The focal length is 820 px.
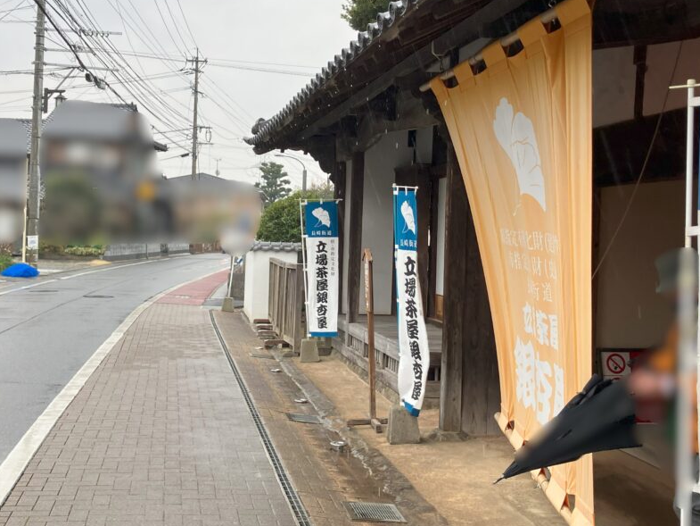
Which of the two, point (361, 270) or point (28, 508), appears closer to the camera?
point (28, 508)

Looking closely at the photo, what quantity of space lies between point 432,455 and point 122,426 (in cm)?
328

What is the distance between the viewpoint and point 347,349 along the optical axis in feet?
44.1

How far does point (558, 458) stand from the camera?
4205mm

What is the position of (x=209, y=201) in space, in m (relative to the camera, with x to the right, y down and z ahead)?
(-8.63, -3.78, 49.71)

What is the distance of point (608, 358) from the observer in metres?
8.69

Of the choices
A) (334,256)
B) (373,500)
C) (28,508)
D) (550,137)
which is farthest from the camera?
(334,256)

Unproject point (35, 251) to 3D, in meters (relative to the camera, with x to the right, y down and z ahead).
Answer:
(-14.10, -0.52, 36.22)

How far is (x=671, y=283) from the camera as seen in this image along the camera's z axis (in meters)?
3.82

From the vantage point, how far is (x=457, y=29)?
6.22 m

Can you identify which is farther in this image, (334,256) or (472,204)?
(334,256)

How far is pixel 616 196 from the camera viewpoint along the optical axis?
27.7ft

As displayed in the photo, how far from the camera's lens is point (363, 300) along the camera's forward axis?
1371cm

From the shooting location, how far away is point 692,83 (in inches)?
139

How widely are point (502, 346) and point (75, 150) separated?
47.9 m

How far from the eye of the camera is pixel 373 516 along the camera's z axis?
6.53 metres

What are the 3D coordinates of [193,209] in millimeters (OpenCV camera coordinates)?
(-10098, -3471, 52496)

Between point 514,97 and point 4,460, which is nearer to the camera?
point 514,97

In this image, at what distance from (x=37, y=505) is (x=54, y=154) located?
46199mm

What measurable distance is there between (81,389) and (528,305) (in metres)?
7.14

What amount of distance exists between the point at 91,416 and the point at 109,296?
57.3ft

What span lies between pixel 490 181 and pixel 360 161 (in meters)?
7.44

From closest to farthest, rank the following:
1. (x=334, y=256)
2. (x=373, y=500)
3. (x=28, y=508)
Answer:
(x=28, y=508), (x=373, y=500), (x=334, y=256)
